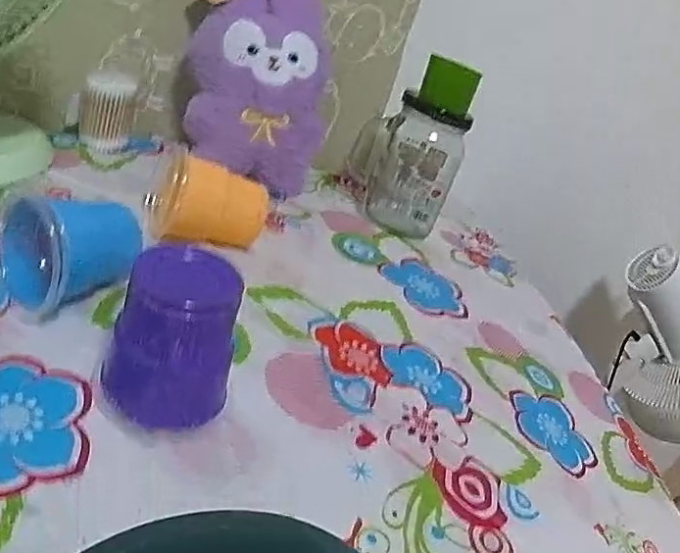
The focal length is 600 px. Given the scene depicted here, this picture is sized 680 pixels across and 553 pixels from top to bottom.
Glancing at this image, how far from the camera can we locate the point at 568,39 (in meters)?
0.720

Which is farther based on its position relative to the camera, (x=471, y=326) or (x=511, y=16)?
(x=511, y=16)

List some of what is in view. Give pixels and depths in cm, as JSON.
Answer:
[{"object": "green lid", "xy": [451, 86], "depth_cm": 56.5}, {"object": "cotton-swab box", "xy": [109, 110], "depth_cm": 56.5}, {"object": "blue cup", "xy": [68, 255], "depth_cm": 31.1}, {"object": "purple plush toy", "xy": [261, 78], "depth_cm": 55.4}, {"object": "purple cup", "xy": [172, 338], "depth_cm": 26.4}, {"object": "orange cup", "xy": [207, 203], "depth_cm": 43.6}]

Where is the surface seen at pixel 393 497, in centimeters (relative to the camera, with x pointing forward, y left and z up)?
(31.3, -3.2, -11.7)

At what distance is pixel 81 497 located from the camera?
24.0 centimetres

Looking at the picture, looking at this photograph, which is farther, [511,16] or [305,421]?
[511,16]

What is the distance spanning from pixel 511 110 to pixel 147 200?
1.611ft

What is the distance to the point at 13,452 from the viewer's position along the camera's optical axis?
245mm

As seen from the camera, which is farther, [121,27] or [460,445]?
[121,27]

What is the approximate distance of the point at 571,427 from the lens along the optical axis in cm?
45.0

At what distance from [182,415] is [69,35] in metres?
0.468

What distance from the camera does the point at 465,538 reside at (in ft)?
1.007

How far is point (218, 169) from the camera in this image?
1.478 ft

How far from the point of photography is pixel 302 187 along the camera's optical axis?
2.048ft

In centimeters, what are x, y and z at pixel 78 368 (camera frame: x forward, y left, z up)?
(30.9, 14.4, -4.8)

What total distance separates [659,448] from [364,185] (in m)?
0.949

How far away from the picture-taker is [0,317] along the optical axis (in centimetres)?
32.2

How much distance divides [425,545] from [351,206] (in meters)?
0.419
